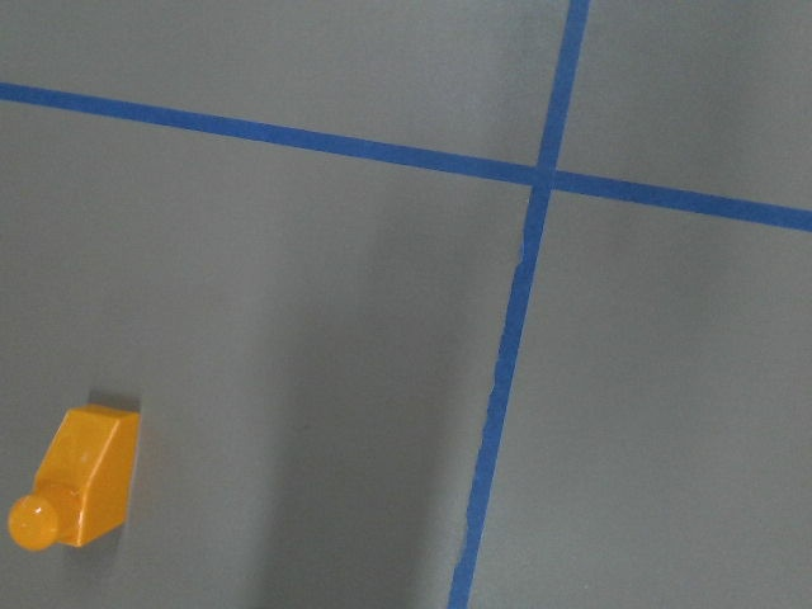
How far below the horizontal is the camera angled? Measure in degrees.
82
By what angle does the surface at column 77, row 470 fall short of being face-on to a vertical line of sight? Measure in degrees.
28
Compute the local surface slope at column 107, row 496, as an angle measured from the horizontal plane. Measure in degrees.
90
